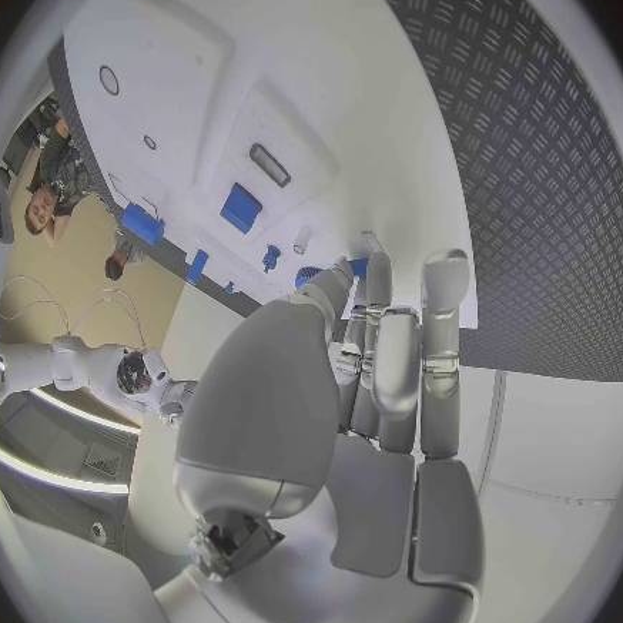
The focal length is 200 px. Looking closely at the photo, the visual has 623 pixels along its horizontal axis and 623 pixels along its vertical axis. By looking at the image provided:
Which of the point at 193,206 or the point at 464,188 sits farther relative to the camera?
the point at 193,206

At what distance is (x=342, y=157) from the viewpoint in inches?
3.30

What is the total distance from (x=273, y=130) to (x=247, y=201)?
1.94 inches

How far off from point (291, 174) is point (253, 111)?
0.033 meters

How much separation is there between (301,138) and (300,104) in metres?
0.013

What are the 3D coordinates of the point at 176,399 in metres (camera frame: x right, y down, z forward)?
(-0.267, 0.136, 0.311)

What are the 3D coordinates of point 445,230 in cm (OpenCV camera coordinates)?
(7.6, -3.8, 9.2)

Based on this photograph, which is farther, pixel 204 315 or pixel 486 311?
pixel 204 315

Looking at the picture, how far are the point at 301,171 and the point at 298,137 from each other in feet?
0.054

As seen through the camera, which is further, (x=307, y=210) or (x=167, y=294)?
(x=167, y=294)

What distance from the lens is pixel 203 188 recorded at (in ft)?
0.453

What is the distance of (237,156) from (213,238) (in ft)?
0.459

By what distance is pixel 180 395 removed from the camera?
0.318 metres

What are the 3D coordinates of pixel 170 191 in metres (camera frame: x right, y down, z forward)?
(-0.144, -0.099, 0.154)

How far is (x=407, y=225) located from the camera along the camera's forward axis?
103 millimetres

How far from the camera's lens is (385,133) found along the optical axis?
0.217 feet

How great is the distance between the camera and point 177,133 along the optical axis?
0.085 m

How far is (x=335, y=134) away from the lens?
0.245 ft

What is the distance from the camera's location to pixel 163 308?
1261 mm

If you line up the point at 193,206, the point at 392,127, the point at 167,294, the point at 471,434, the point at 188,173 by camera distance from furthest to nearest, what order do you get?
the point at 167,294, the point at 471,434, the point at 193,206, the point at 188,173, the point at 392,127

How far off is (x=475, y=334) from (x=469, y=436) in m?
0.719

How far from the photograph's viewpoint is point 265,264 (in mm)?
185

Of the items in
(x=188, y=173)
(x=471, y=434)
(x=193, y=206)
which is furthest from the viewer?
(x=471, y=434)
